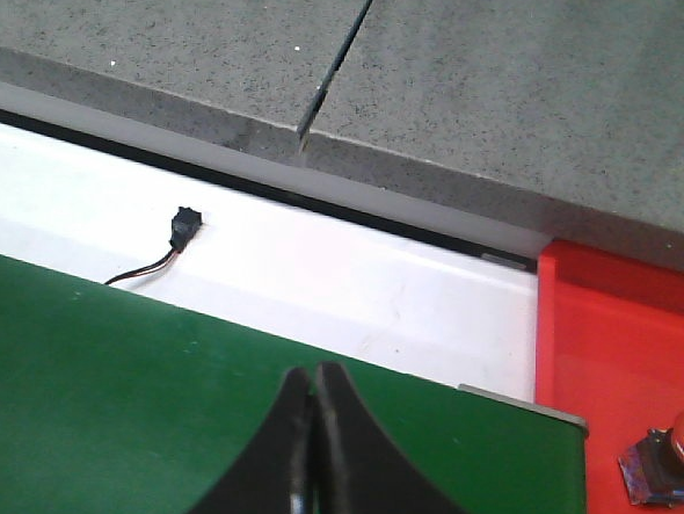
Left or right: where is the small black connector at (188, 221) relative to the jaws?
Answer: left
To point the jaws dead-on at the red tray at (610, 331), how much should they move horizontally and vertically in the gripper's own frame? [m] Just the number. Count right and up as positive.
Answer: 0.240, -0.152
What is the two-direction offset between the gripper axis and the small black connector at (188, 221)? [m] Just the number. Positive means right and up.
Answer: -0.109, -0.074
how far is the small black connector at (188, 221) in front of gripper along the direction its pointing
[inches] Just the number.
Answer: 14.6
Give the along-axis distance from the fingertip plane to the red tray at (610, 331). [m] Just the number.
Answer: 0.322
